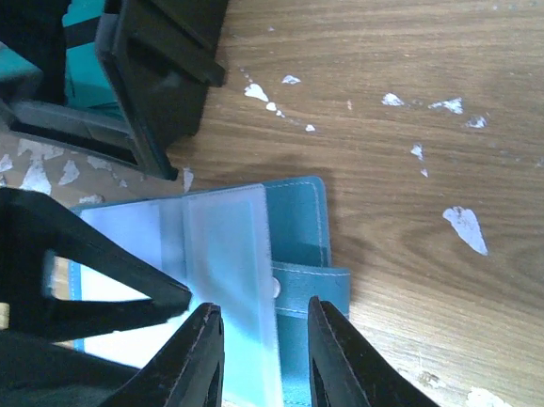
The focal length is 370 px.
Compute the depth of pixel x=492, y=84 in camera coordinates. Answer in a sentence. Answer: From where the picture was taken, pixel x=492, y=84 is about 151 millimeters away.
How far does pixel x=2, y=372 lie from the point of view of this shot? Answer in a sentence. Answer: The range from the camera to pixel x=2, y=372 is 83 millimeters.
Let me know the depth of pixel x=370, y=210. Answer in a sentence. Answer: The camera's distance to pixel x=370, y=210 comes out to 166 millimeters.
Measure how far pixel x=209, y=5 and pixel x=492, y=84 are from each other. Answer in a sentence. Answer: Measured in 3D, the distance from pixel x=209, y=5 to pixel x=492, y=84 is 131 millimeters.
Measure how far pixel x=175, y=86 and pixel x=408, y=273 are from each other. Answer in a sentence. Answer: From pixel x=175, y=86 to pixel x=408, y=273 it is 132 millimeters.
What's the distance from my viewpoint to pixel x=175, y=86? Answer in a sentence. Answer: The camera sees pixel x=175, y=86 at a depth of 164 millimeters.
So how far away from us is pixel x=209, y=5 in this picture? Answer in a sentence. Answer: The camera is separated from pixel x=209, y=5 by 173 millimeters.
